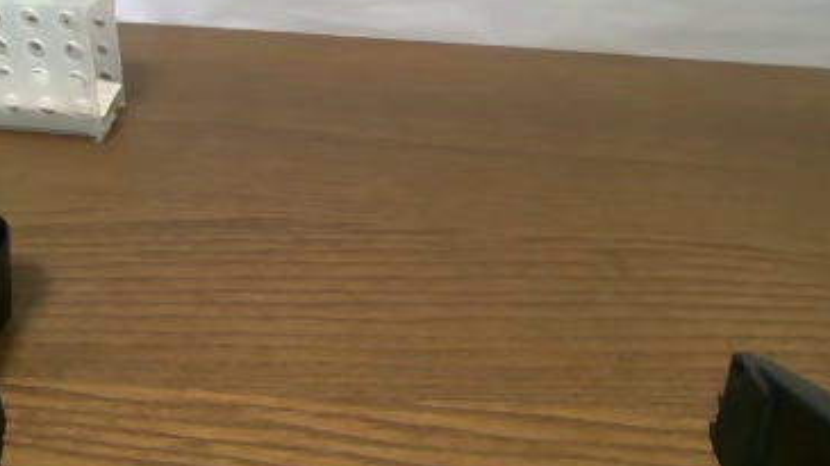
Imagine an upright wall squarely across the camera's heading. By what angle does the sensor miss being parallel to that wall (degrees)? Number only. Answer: 37
